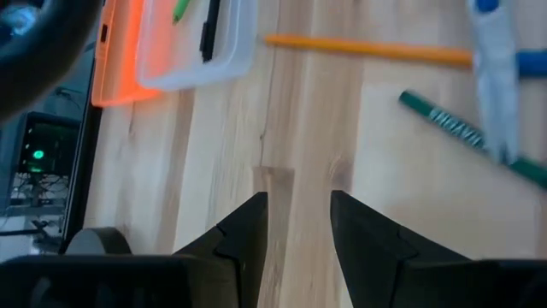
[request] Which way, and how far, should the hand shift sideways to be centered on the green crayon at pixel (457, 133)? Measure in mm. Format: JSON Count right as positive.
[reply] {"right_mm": 84}
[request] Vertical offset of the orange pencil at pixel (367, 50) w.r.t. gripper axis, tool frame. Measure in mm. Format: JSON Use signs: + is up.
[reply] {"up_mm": 59}
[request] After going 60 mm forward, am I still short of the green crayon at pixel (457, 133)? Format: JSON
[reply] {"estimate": false}
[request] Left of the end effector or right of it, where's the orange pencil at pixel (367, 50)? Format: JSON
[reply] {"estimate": "right"}
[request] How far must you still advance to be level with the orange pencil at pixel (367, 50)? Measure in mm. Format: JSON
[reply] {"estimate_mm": 94}
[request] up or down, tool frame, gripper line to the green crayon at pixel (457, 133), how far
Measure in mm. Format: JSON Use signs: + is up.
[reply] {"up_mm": 19}
